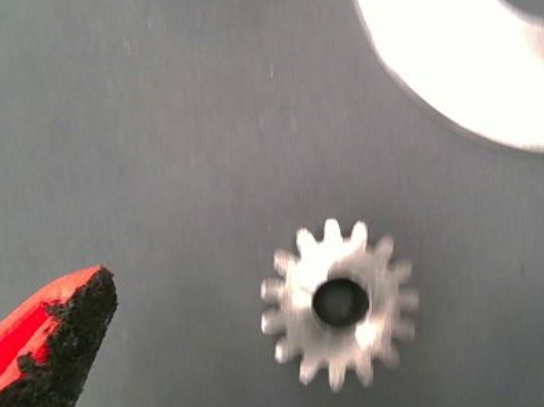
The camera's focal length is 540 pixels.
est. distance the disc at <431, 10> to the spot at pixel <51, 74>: 0.12 m
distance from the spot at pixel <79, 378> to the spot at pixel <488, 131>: 0.13 m
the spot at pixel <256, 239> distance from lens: 0.16 m
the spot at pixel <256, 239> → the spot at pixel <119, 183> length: 0.04 m
